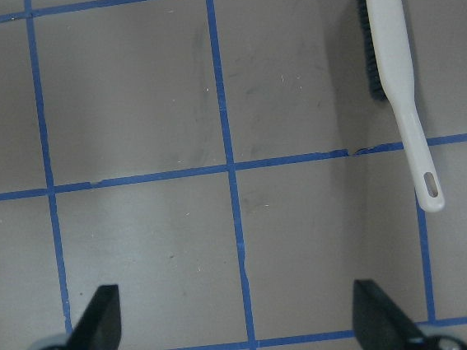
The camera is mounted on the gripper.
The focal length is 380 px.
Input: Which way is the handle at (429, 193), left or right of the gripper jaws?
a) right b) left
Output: a
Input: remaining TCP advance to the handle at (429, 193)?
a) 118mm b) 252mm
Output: b
